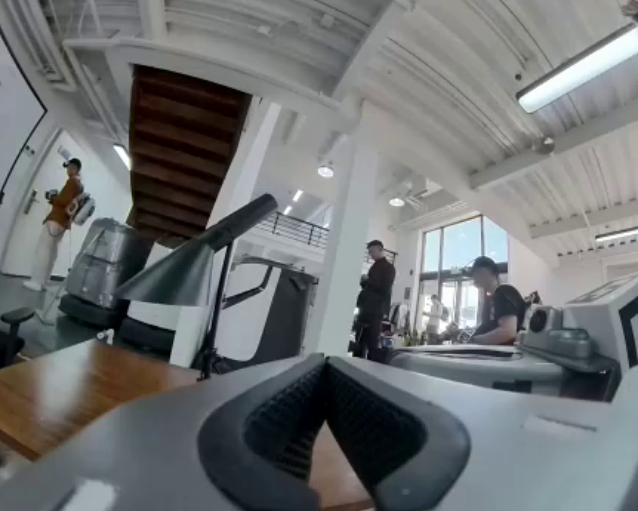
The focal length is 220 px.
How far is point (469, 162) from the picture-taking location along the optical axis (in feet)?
7.16

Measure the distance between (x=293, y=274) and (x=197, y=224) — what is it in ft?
6.44

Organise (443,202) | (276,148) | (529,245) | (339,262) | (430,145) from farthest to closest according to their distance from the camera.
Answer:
(443,202), (276,148), (529,245), (430,145), (339,262)

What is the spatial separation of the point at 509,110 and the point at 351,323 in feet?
7.49

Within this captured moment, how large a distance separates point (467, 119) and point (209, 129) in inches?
104.05

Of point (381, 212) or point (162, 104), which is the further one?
point (381, 212)

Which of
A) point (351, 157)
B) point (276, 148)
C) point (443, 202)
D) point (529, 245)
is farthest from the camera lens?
point (443, 202)

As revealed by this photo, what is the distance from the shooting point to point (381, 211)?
764.0cm

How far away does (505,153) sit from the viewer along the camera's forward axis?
6.105ft

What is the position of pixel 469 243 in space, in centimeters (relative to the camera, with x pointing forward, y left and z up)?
(646.8, -493.5, 36.6)

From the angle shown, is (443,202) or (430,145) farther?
(443,202)

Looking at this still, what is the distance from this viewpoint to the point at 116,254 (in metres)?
1.83

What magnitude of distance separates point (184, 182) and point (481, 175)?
11.918 ft

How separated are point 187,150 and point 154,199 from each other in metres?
0.98

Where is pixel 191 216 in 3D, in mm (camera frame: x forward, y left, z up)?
(2870, 1786, 533)

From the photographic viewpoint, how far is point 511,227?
9.101 feet

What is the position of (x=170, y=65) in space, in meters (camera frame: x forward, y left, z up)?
(1.387, 1.317, 1.664)

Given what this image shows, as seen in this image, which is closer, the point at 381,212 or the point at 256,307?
the point at 256,307

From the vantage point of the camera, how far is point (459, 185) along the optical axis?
2.30m

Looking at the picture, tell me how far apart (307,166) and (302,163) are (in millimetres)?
149

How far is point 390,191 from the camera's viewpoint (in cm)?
707.6

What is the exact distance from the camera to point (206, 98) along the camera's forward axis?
1.82m

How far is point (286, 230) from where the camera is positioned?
24.437ft
